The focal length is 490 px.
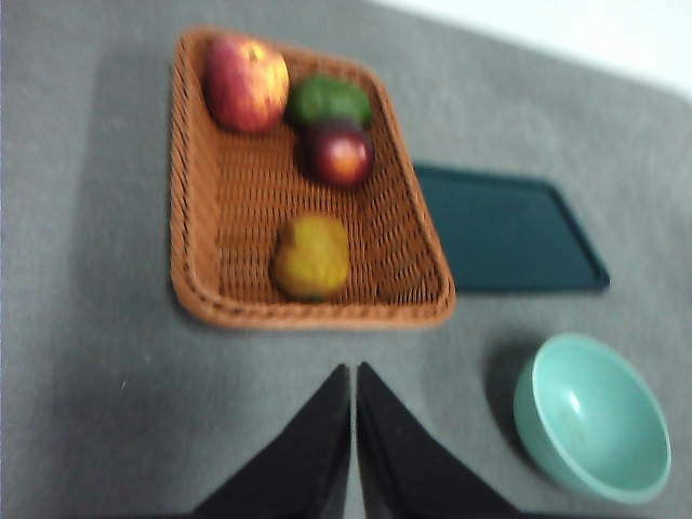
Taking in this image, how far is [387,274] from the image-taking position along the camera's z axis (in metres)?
0.40

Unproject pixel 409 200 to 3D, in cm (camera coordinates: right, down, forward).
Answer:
(4.6, -5.0, 40.9)

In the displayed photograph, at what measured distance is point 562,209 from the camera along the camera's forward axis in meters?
0.59

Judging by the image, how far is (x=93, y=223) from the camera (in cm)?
35.0

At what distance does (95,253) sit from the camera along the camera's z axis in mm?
338

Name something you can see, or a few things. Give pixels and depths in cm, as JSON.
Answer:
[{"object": "golden oval fruit", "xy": [310, 256], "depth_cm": 33.8}, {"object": "wicker basket", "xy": [205, 216], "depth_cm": 35.0}]

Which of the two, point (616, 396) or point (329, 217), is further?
point (616, 396)

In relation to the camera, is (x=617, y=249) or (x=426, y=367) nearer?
(x=426, y=367)

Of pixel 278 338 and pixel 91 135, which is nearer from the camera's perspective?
pixel 278 338

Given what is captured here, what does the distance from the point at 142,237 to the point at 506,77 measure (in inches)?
23.81

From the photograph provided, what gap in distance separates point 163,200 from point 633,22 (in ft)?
2.89

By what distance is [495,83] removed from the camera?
2.364ft

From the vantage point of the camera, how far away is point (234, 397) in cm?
31.9

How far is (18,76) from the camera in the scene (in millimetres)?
398

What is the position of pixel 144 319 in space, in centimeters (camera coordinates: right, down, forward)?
(-13.8, 3.9, 32.5)

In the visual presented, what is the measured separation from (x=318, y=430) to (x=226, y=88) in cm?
36.3

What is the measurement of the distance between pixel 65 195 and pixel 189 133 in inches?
3.94

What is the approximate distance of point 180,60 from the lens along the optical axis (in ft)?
1.28
